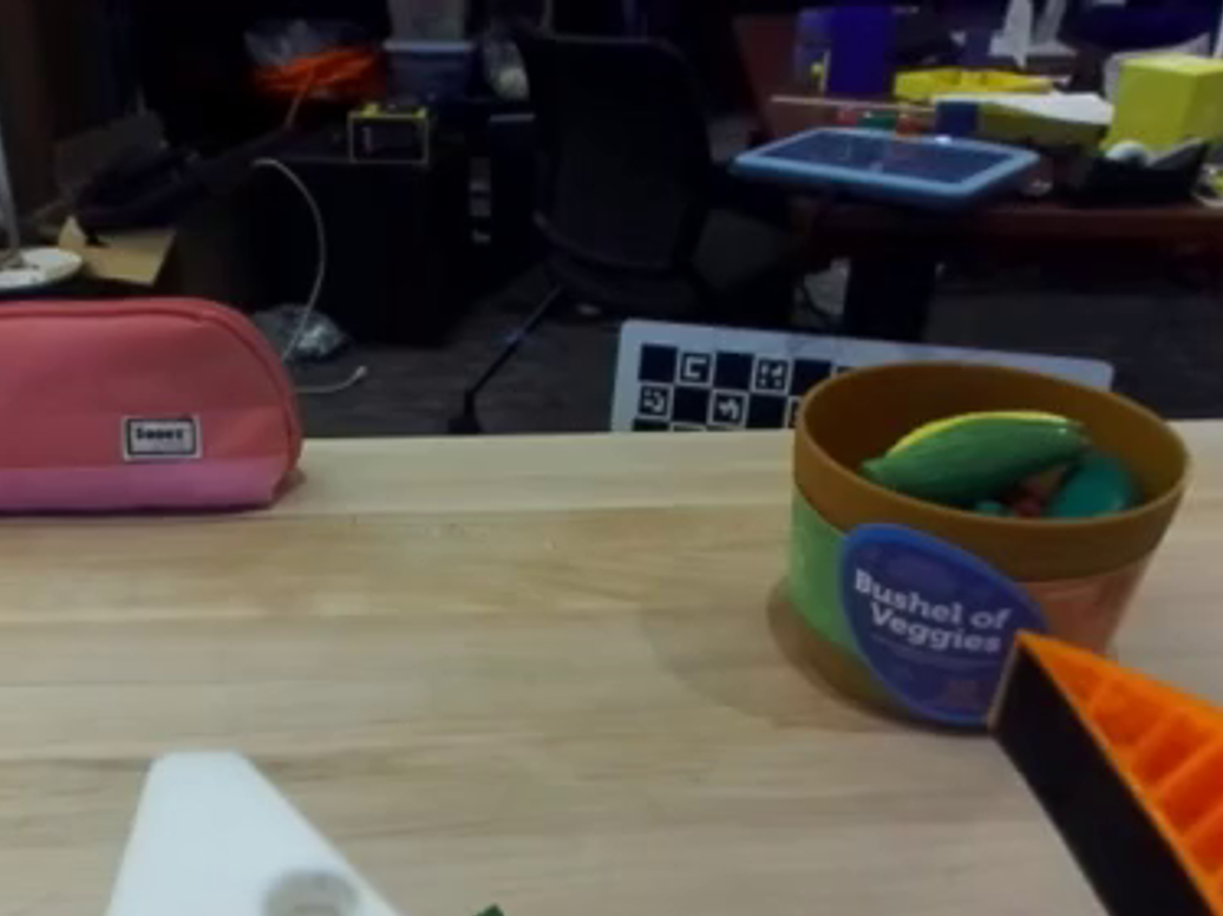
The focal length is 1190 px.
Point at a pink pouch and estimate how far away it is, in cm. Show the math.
Location: (11, 407)
Edges: (57, 303), (59, 509)
Size in the image = √((59 − 57)² + (509 − 303)²) = 206 px
True size ≈ 10.1 cm
Depth = focal length × true size ÷ size in the image = 1190 × 10.1 ÷ 206 = 58.3 cm
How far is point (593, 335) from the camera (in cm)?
329.7
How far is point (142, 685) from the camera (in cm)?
48.7
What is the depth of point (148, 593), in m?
0.55
